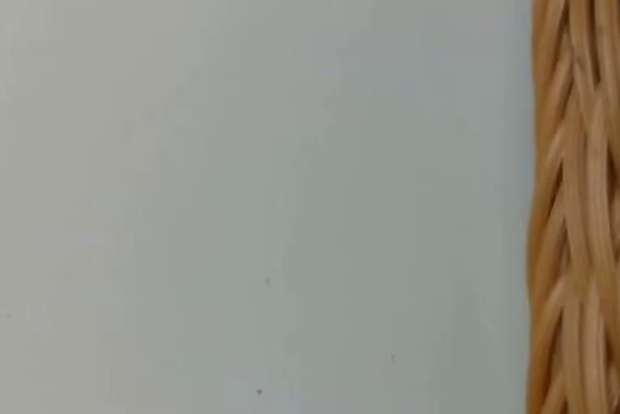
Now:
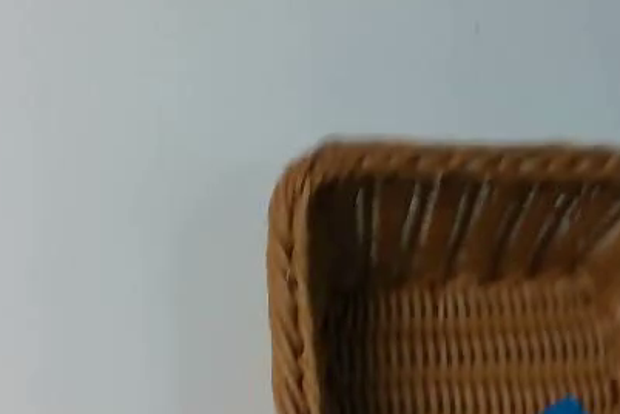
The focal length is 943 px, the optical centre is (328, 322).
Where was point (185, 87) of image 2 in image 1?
out of view
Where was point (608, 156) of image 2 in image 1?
out of view
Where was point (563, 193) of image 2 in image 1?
out of view
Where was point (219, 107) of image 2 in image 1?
out of view
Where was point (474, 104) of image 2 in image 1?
out of view
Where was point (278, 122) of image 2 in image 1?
out of view
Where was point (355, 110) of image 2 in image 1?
out of view
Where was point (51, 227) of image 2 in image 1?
out of view
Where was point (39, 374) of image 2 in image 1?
out of view
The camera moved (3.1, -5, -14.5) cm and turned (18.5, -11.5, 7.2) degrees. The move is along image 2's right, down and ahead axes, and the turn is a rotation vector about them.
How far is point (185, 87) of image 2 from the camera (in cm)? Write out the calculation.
Match in image 1: out of view, so can't triangulate
Depth by eye ~ 44.8 cm
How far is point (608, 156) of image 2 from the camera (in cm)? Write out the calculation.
Match in image 1: out of view, so can't triangulate
Depth by eye ~ 40.3 cm
